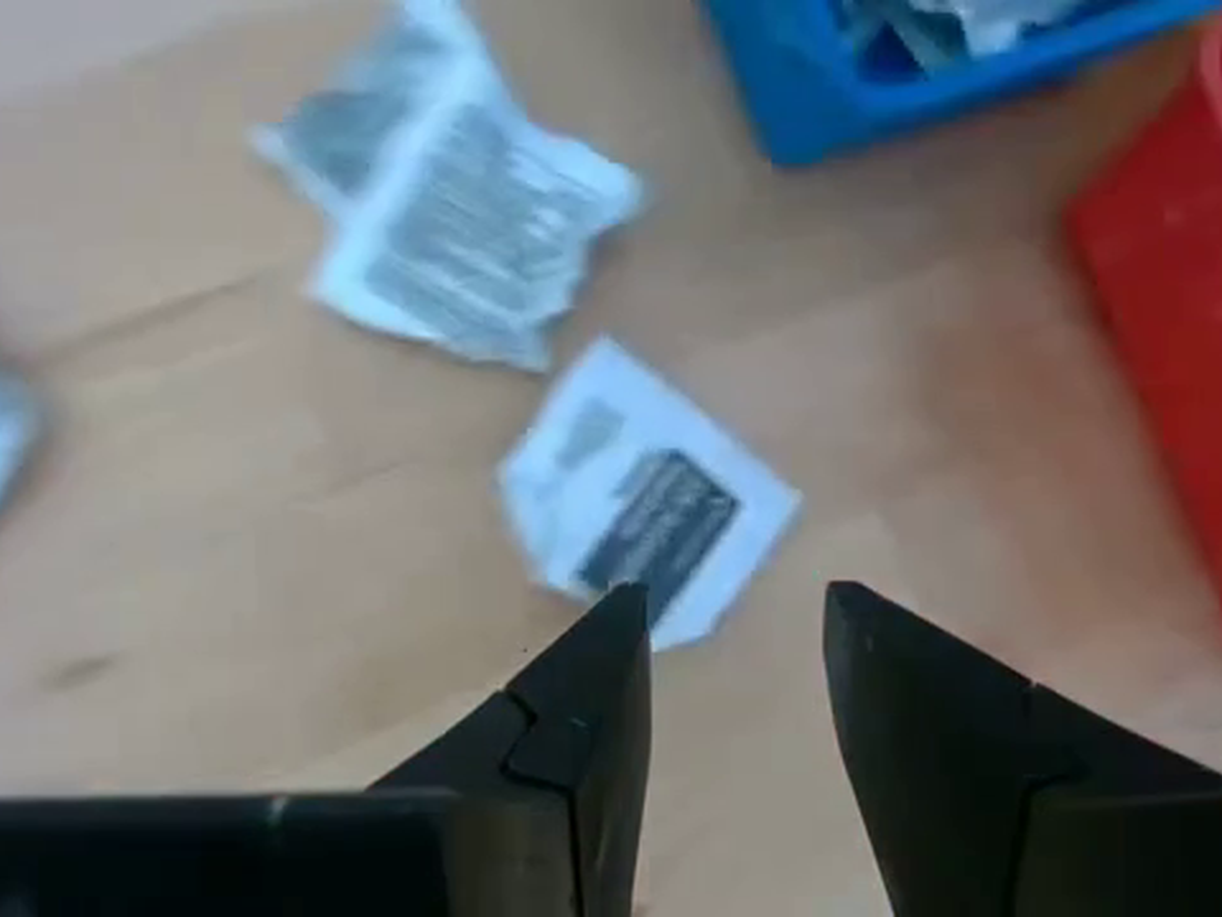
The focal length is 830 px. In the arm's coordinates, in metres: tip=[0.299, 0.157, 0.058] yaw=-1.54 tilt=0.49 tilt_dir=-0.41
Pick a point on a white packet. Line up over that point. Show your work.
White packet: at (645, 505)
Spot straight below the gripper: (638, 585)
Gap right in the image ≈ 0.000 m
Gap up in the image ≈ 0.016 m
Image right, in the arm's axes = (cos(yaw), sin(yaw)) = (cos(-1.54), sin(-1.54)) = (0.031, -1.000)
Image up, in the arm's axes = (-sin(yaw), cos(yaw)) = (1.000, 0.031)
Move = gap right × image right + gap up × image up = 0.000 × (0.031, -1.000) + 0.016 × (1.000, 0.031) = (0.016, 0.000) m
Target = tip + move = (0.299, 0.157) + (0.016, 0.000) = (0.315, 0.157) m
Distance to move = √(0.016² + 0.000²) = 0.016 m
Lined up before moving (within 0.02 m)? 0.016 < 0.02, so yes
